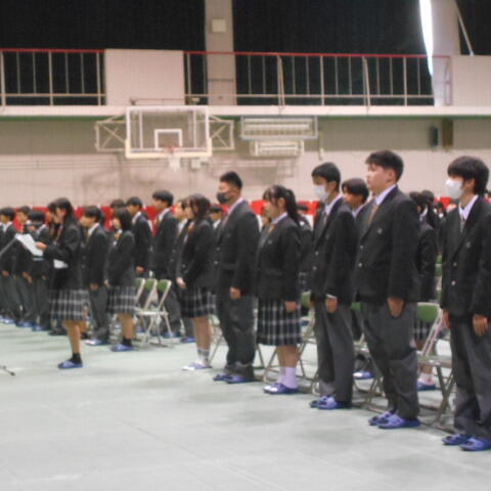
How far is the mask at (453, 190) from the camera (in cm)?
700.0
